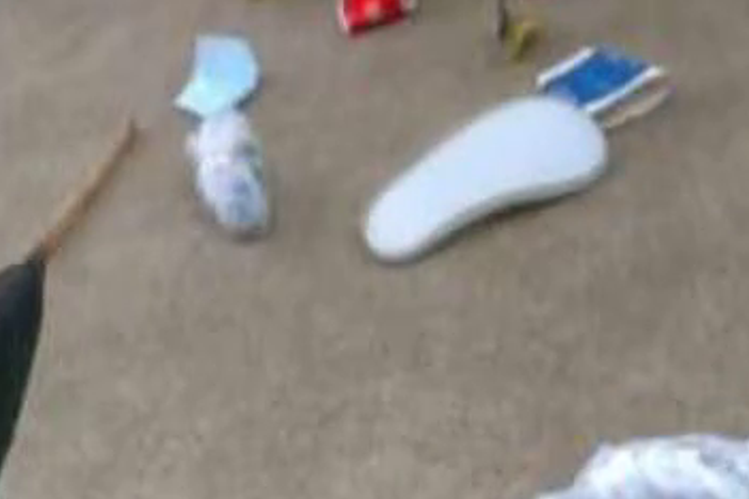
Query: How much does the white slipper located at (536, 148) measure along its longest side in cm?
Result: About 23.6 cm.
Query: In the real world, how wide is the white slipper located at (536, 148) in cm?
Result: About 8.3 cm.
